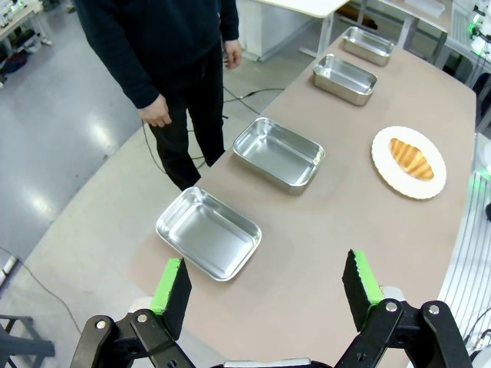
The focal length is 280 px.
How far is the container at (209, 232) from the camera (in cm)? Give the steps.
Real size ≈ 13.0 cm
Edges: (188, 259), (228, 206)
Size in pixels = √((228 − 188)² + (259 − 206)²) = 66 px
Distance = focal length × real size / size in pixels = 280 × 13.0 / 66 = 55.2 cm
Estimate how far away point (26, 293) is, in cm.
131.8
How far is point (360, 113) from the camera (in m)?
0.72
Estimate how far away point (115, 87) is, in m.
2.15
